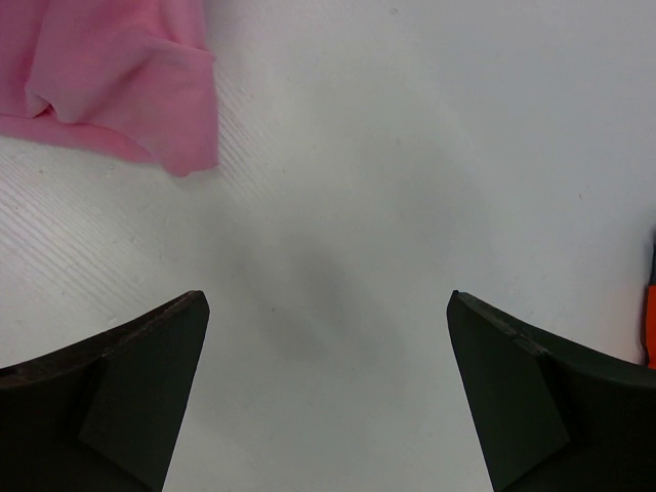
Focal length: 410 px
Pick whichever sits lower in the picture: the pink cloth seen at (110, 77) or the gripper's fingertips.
The gripper's fingertips are lower in the picture.
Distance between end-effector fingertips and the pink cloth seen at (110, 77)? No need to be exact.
About 0.16m straight-line.
